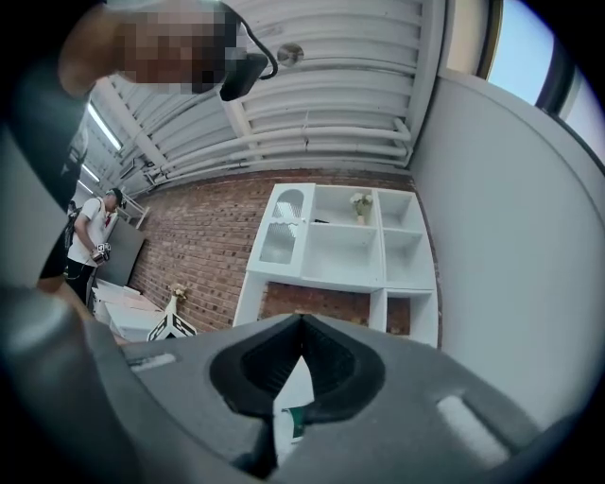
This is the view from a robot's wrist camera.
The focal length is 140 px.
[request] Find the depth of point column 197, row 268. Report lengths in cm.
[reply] 123.2cm.
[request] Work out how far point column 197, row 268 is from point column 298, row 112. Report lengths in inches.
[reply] 82.7in.
